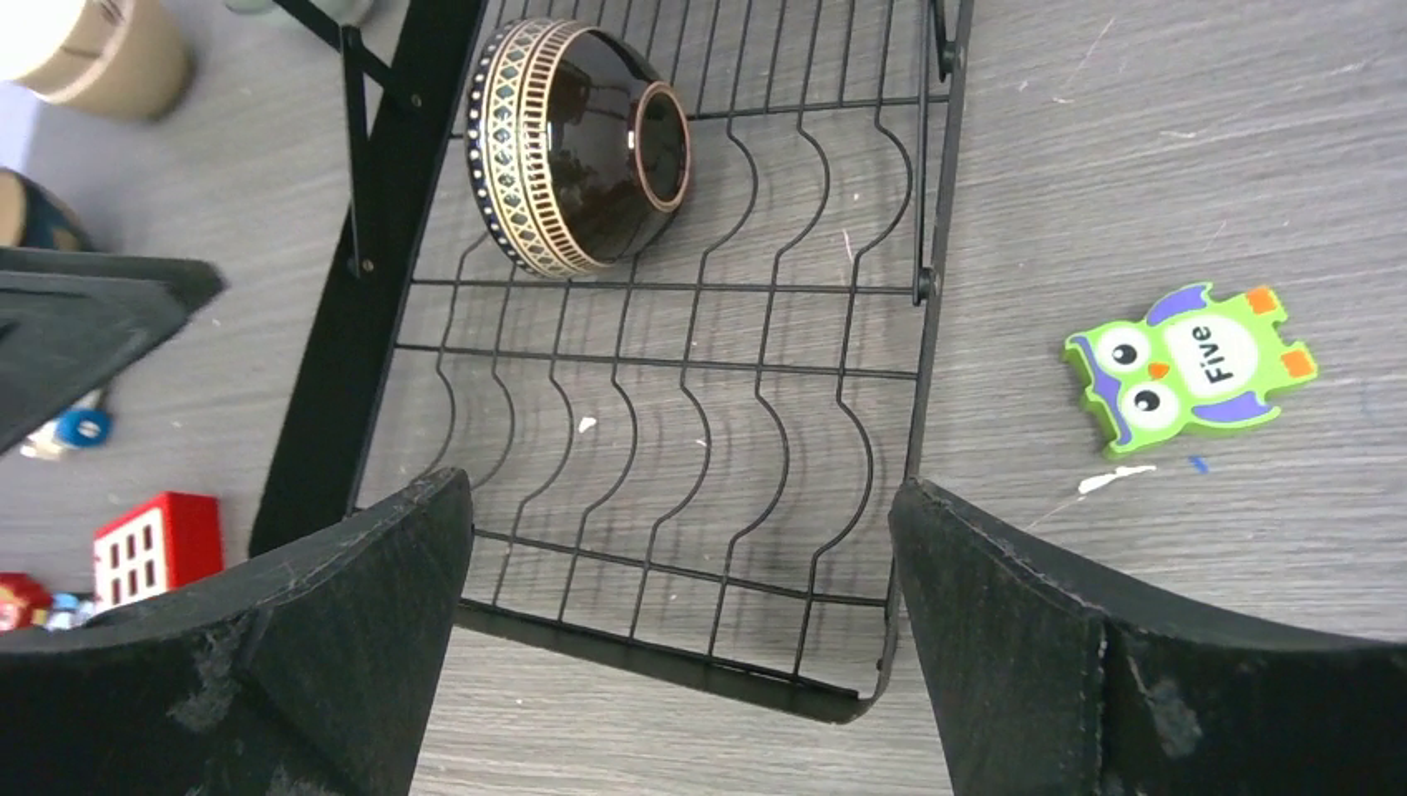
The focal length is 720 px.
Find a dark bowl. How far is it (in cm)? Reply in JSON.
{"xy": [578, 128], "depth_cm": 27.7}
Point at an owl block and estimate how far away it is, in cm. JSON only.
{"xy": [1185, 368], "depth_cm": 25.5}
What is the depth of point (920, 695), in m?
0.278
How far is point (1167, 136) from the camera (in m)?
0.293
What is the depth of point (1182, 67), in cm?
29.7
